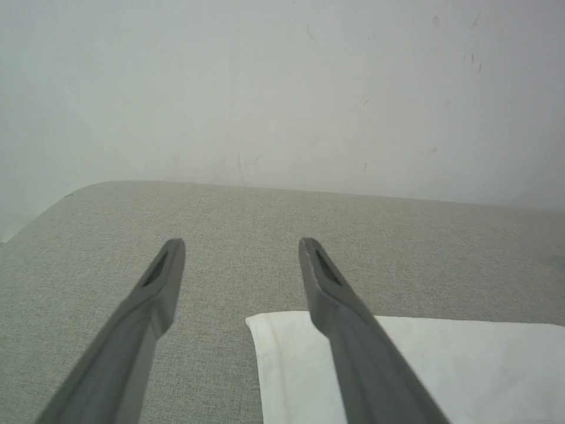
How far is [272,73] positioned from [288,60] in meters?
0.034

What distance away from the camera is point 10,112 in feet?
1.806

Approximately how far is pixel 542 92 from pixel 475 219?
0.338 m

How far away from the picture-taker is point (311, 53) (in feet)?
1.647

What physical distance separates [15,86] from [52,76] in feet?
0.310

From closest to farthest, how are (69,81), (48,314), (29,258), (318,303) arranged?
(318,303)
(48,314)
(29,258)
(69,81)

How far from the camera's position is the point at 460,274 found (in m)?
0.312

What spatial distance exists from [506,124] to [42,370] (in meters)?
0.777

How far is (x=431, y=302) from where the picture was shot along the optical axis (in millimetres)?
280

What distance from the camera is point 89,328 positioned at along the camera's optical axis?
0.236m

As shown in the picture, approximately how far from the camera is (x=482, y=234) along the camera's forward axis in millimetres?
381

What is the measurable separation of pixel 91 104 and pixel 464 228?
685mm

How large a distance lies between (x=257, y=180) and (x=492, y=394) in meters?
0.518

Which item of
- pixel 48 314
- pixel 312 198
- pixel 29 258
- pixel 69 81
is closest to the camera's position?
pixel 48 314

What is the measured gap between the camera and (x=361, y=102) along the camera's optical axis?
0.553 metres

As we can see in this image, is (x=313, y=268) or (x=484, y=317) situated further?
(x=484, y=317)

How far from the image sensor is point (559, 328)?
0.266m

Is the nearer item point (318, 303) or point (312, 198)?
point (318, 303)

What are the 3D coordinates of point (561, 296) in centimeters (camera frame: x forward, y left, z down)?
(29.7, -27.2, 8.2)

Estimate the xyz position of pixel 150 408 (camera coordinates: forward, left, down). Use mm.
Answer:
(195, 93, 139)

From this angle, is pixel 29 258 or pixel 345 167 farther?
pixel 345 167

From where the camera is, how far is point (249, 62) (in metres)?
0.507

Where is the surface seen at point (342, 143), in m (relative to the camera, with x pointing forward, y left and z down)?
(0.600, -0.121, -0.138)
